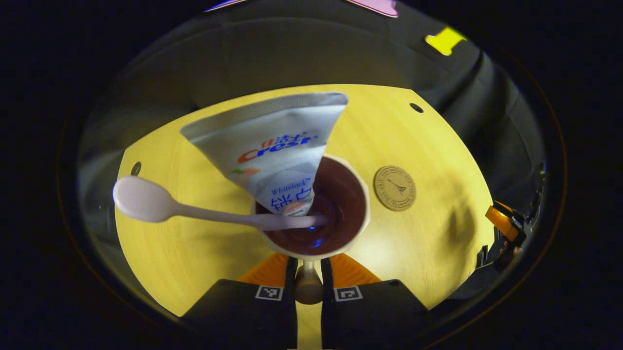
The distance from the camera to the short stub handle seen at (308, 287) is eight centimetres.
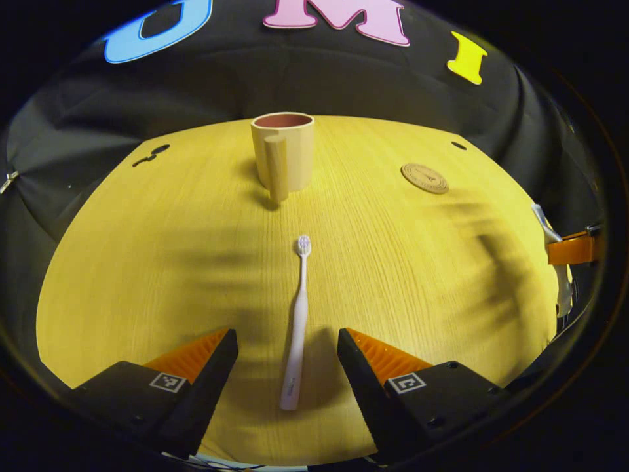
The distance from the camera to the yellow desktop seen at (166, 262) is eighteen centimetres.
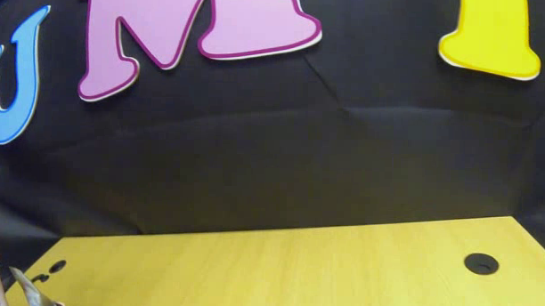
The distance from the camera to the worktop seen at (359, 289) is thirty centimetres.
